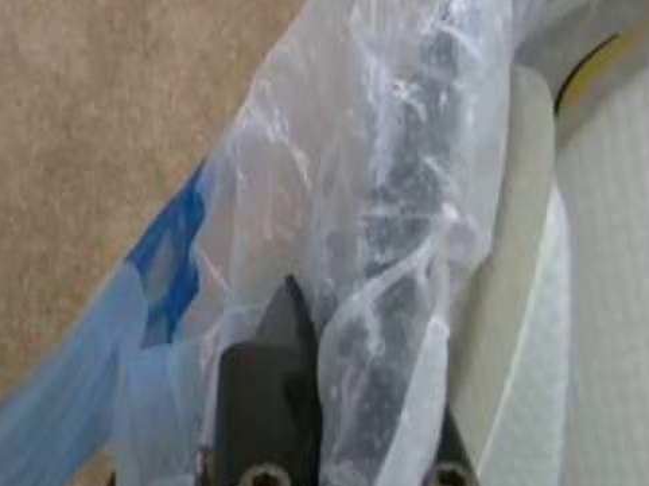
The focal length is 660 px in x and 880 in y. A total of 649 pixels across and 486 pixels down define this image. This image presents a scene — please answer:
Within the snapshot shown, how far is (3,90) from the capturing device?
44.8 centimetres

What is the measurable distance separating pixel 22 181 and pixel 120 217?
0.066 m

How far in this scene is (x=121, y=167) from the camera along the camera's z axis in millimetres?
460

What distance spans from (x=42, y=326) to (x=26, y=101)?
5.47 inches

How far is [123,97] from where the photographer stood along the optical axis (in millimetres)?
492

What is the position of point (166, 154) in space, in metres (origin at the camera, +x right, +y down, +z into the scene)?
(-0.118, -0.049, 0.486)

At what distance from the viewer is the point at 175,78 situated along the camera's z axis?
1.728ft

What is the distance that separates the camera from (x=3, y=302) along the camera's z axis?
37.7 cm

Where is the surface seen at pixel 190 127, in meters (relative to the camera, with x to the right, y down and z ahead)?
(-0.104, -0.067, 0.509)

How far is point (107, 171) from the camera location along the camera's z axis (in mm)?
453

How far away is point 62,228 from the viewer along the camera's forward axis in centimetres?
41.7

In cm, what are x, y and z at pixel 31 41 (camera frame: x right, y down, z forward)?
(-21.7, -11.3, 48.0)

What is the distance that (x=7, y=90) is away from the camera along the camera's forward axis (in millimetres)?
450

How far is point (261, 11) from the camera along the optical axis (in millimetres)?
616
